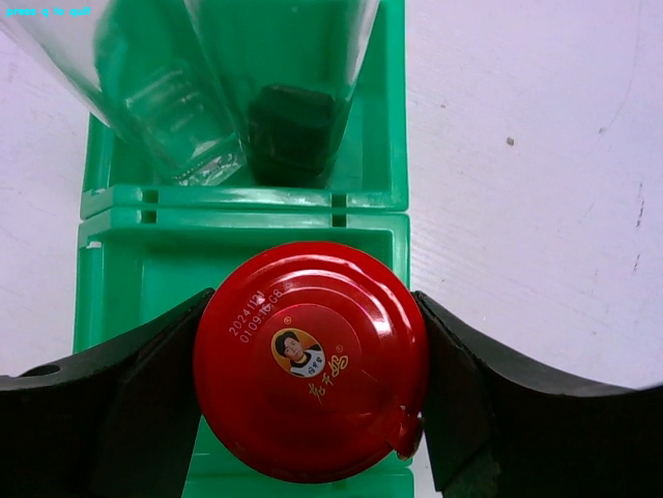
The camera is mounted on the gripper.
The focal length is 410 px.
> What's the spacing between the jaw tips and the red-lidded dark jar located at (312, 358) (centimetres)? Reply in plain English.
4.6 centimetres from the fingertips.
